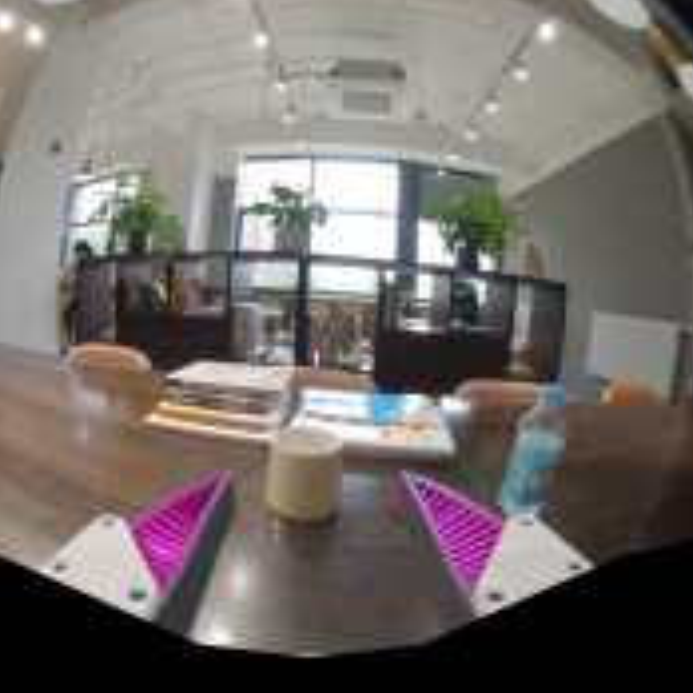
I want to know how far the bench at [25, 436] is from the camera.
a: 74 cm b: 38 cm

b

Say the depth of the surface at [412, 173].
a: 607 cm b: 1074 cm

a

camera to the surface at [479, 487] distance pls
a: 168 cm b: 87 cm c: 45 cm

c

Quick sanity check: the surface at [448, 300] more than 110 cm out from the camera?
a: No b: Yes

b

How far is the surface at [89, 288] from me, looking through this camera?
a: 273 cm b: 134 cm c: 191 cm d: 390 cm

c

